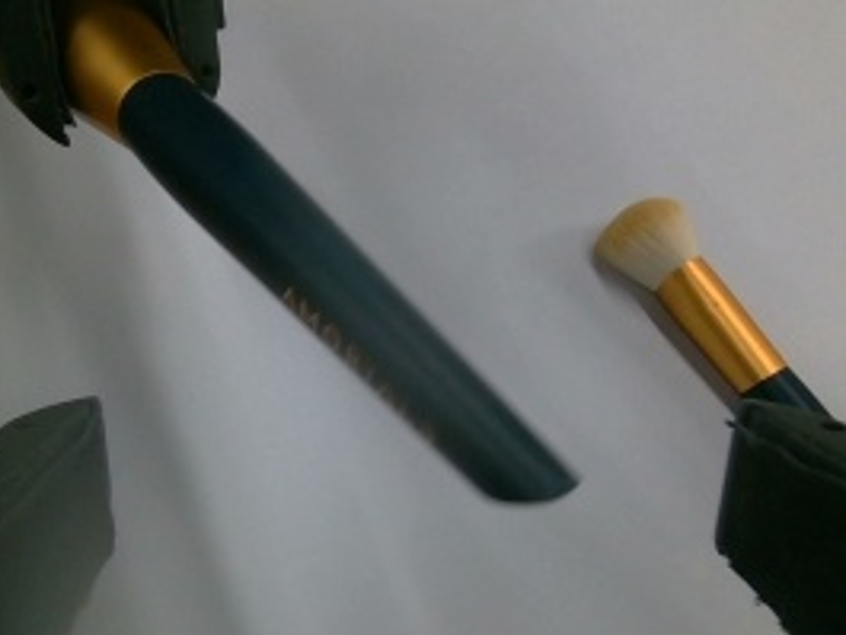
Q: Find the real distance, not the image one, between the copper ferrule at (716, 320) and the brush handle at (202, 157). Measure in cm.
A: 18.9
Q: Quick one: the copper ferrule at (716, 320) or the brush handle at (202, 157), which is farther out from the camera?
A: copper ferrule
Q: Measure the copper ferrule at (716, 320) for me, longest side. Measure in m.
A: 0.044
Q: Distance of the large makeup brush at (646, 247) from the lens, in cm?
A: 23.7
